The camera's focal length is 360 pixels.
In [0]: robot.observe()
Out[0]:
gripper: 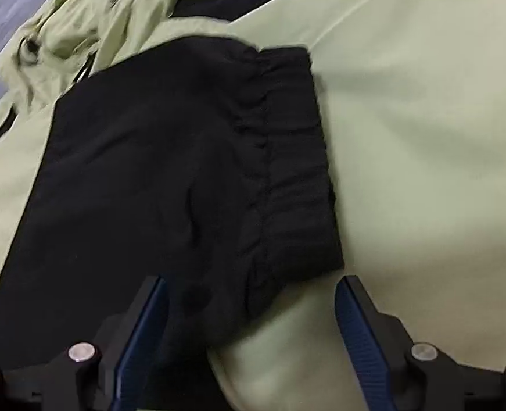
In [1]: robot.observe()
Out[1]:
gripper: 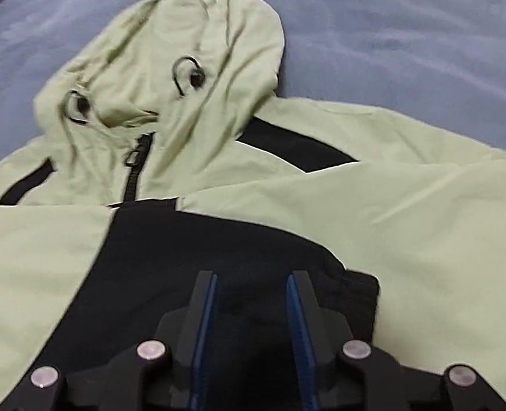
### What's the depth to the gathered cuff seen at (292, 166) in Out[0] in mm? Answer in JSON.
{"estimate_mm": 138}

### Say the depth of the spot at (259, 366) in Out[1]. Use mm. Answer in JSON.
{"estimate_mm": 169}

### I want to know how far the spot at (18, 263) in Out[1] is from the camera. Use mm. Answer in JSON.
{"estimate_mm": 247}

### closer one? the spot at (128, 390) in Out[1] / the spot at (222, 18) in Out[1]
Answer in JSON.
{"estimate": "spot at (128, 390) in Out[1]"}

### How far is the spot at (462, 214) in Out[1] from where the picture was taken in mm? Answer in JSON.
{"estimate_mm": 194}

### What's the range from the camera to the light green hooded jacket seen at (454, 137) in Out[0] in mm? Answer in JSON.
{"estimate_mm": 119}

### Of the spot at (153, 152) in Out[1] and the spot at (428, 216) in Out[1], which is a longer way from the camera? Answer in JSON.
{"estimate": "spot at (153, 152) in Out[1]"}

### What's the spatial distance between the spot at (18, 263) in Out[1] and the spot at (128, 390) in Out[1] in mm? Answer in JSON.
{"estimate_mm": 248}

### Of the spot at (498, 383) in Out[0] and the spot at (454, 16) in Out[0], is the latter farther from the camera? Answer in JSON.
{"estimate": true}

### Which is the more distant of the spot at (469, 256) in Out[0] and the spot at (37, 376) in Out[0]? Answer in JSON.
{"estimate": "spot at (469, 256) in Out[0]"}

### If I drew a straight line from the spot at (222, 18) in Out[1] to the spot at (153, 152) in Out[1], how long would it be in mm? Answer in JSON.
{"estimate_mm": 162}

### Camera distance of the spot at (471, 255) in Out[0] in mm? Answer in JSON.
{"estimate_mm": 102}

